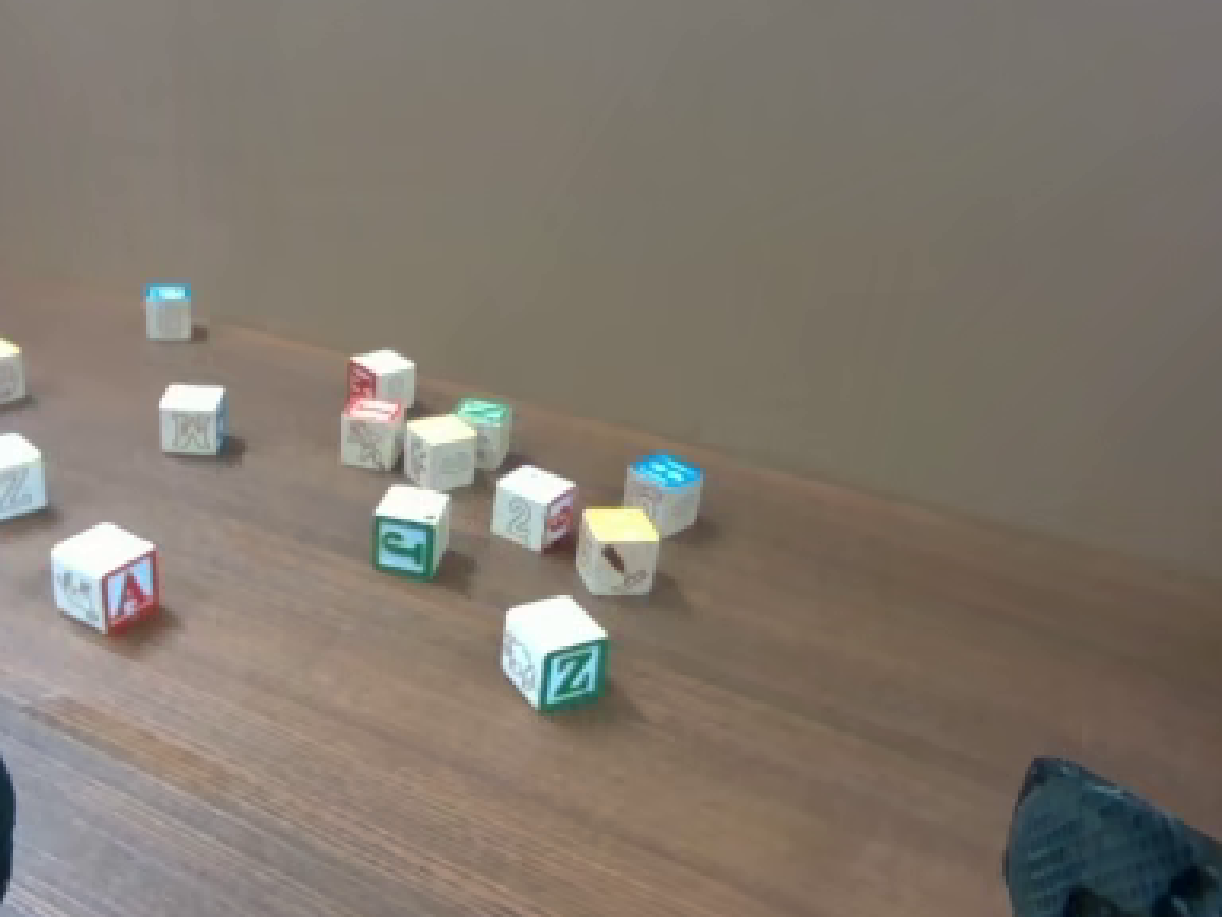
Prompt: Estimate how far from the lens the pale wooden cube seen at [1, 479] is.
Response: The pale wooden cube seen at [1, 479] sits about 48.1 cm away.

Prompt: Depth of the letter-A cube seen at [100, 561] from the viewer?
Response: Looks like 41.5 cm.

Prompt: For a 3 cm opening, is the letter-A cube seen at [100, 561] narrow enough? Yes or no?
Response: no

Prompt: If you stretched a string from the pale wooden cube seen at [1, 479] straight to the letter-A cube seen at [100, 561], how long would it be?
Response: Roughly 10.3 cm.

